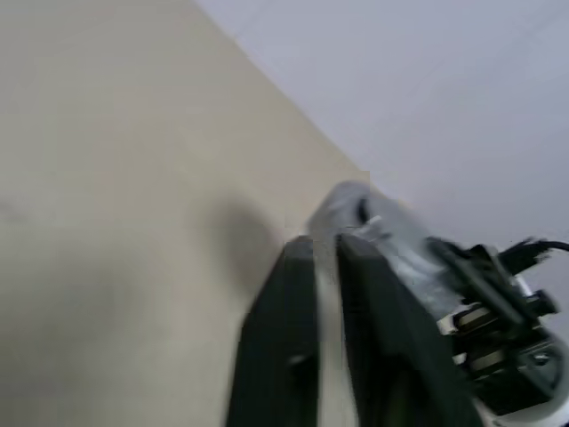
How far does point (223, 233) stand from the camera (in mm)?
268

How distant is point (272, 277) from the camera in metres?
0.07

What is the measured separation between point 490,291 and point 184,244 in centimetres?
18.4

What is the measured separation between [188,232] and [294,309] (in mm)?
191

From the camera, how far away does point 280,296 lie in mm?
69

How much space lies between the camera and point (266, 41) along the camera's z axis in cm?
57.4

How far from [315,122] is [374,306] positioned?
2.009 ft

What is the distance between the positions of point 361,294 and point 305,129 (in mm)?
582

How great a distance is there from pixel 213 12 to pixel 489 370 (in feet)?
1.94

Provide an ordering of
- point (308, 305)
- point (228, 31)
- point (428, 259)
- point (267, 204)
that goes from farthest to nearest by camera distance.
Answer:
1. point (228, 31)
2. point (267, 204)
3. point (428, 259)
4. point (308, 305)

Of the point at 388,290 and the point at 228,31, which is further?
the point at 228,31

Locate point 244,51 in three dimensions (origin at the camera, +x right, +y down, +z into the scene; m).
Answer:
(-0.068, -0.275, 0.586)

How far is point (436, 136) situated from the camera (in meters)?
0.65

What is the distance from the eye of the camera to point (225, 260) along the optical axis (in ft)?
0.83

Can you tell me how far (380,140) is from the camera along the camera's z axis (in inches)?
26.16

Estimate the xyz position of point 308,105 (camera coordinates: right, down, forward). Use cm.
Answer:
(4.3, -19.8, 63.4)

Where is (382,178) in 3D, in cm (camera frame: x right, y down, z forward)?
(19.7, -7.3, 70.4)

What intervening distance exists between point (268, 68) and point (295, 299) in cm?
59.7

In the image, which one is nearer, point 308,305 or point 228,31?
point 308,305

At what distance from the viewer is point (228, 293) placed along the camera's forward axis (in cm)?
23.9

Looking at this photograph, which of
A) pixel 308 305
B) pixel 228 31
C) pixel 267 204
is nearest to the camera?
pixel 308 305

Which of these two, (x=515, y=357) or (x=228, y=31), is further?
(x=228, y=31)

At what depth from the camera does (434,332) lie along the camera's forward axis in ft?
0.21
